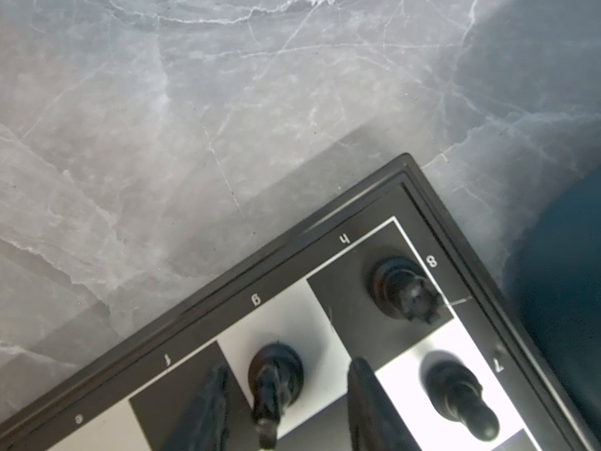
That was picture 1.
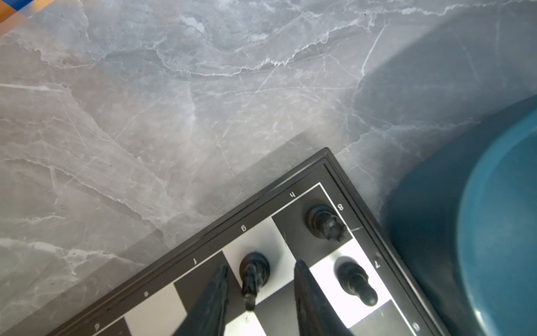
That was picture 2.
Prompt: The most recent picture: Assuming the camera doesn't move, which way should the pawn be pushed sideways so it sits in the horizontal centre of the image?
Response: Left.

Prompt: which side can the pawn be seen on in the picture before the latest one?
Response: Right.

